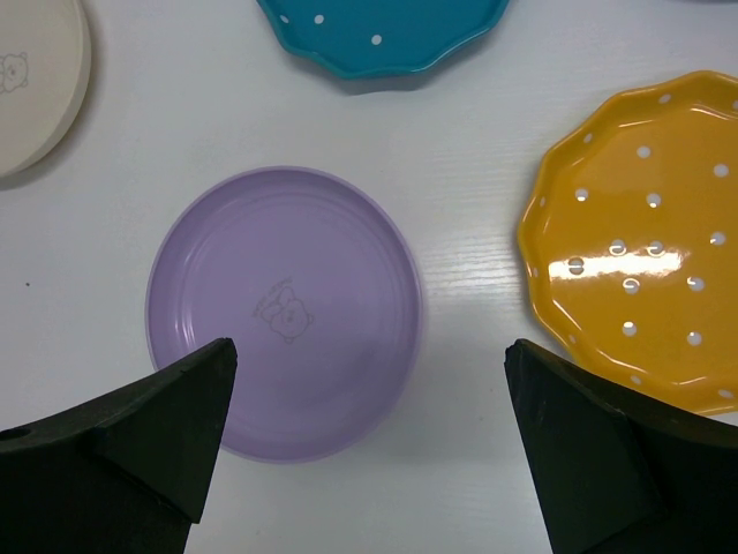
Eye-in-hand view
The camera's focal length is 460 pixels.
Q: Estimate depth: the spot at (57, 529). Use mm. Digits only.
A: 66
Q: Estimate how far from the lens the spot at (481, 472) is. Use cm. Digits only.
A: 29.4
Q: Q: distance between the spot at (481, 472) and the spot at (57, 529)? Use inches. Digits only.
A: 10.6
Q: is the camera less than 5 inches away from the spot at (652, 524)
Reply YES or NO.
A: YES
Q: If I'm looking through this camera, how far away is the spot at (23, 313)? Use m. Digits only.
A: 0.375
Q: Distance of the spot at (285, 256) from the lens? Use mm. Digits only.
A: 324
